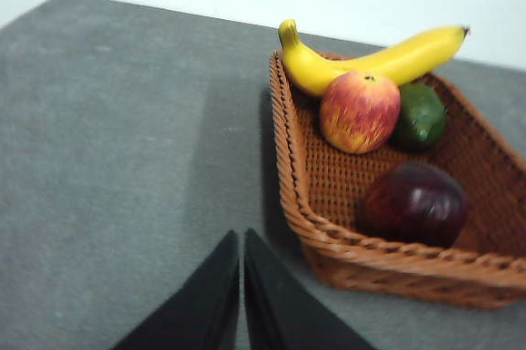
### Ranked by vertical place in the image, with rank 1 nearest the top edge, which of the banana or the dark green fruit at (419, 115) has the lower-numbered rank?
the banana

### Would the plum mostly fit inside a crop of the image's left half?
no

### Counting pixel columns from the left edge, does the banana come after the middle column?
yes

### If a loop walks image rows from top to bottom, which of the dark green fruit at (419, 115) or the banana does it hit first?
the banana

